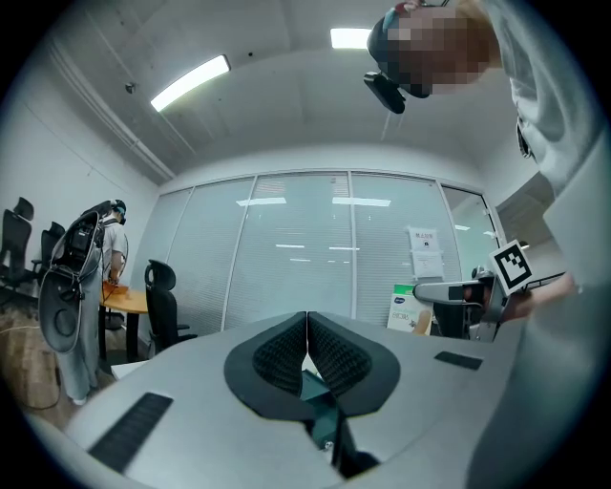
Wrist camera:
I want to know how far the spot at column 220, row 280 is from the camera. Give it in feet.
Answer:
around 4.4 ft
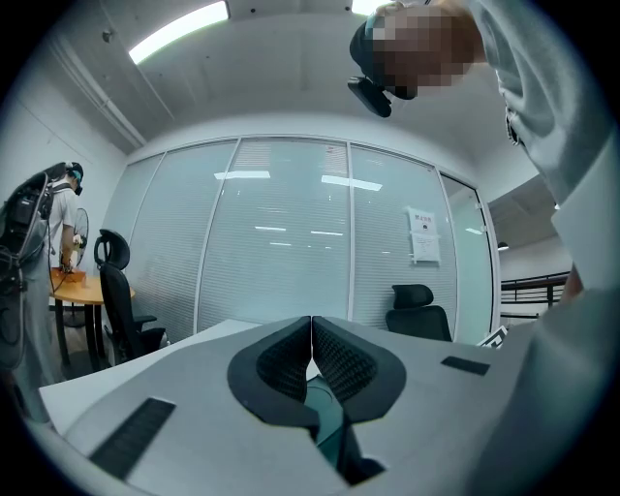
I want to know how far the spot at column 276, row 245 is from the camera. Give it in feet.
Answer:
around 3.6 ft
